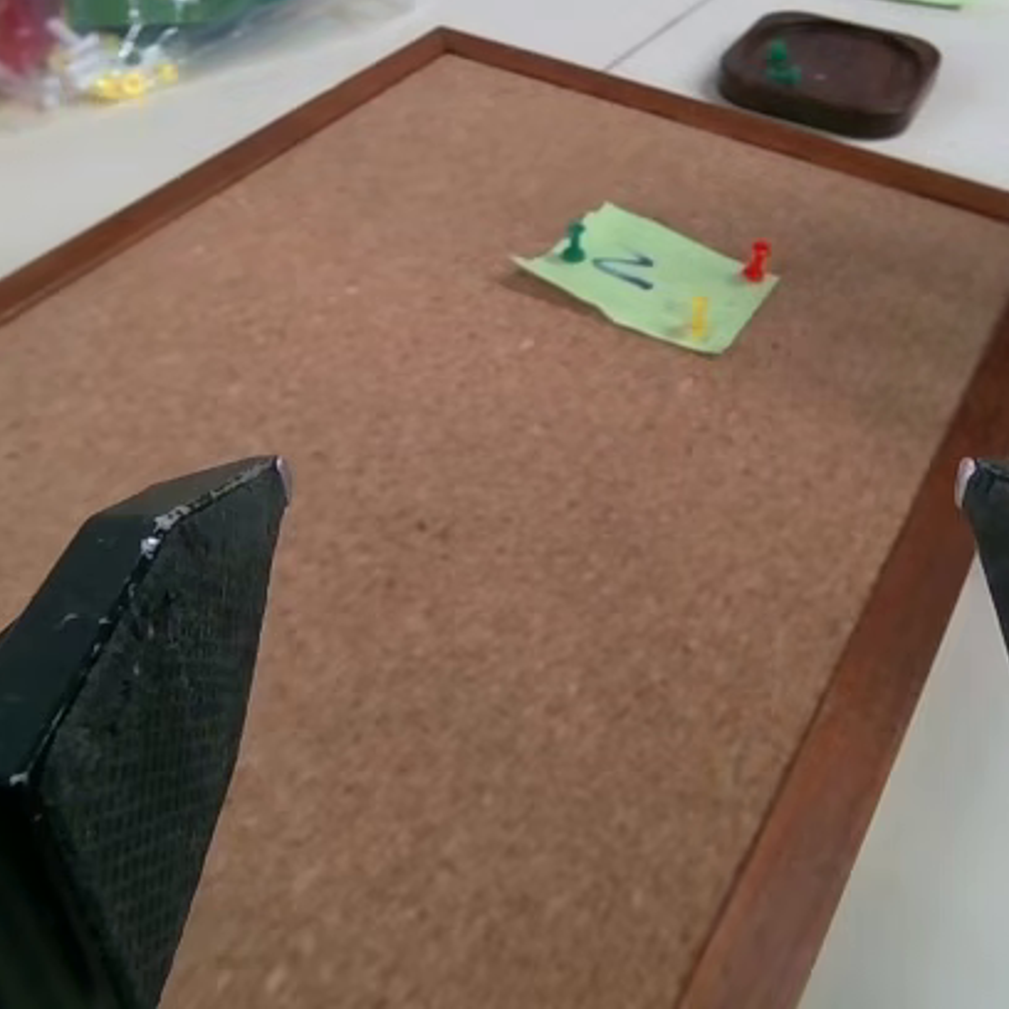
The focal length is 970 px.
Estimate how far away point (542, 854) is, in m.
0.190
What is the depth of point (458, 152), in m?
0.381
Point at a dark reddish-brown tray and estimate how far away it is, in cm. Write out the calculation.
Location: (829, 68)
Endpoints: (728, 49), (922, 98)
Span in pixels = √((922 - 728)² + (98 - 49)²) = 200 px
Real span ≈ 8.9 cm
Depth = focal length × real span / span in pixels = 970 × 8.9 / 200 = 43.2 cm
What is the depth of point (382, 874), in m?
0.187
